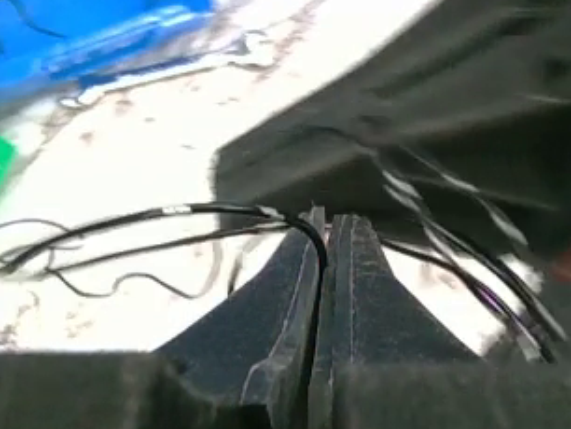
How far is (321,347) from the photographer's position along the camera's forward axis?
83 millimetres

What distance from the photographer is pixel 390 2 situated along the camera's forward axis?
0.564 meters

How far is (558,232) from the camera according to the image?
0.172 meters

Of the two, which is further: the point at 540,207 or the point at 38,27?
the point at 38,27

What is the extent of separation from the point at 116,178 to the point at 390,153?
360mm

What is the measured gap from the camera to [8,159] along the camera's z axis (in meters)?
0.446

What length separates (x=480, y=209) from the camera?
17.6 centimetres

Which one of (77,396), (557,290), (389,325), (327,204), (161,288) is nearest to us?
(77,396)

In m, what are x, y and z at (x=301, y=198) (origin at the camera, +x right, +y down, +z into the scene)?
(0.004, -0.004, 0.167)

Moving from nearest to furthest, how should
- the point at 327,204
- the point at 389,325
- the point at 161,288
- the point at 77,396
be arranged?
the point at 77,396 < the point at 389,325 < the point at 327,204 < the point at 161,288

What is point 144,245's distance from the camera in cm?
48.5

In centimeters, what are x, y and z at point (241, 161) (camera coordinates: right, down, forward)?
(-1.0, -1.2, 16.8)

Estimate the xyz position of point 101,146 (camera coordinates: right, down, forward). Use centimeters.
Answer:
(-11.9, -4.5, 49.2)

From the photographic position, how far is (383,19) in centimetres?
55.9

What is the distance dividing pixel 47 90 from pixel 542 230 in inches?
15.49

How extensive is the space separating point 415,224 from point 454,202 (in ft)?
0.038

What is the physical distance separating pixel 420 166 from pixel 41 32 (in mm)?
395

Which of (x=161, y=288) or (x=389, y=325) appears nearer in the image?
(x=389, y=325)

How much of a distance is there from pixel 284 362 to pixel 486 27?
9.8 centimetres

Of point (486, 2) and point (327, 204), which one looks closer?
point (486, 2)

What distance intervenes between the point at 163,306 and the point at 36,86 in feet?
0.515

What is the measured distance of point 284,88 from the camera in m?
0.529

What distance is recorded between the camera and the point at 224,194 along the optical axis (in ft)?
0.554
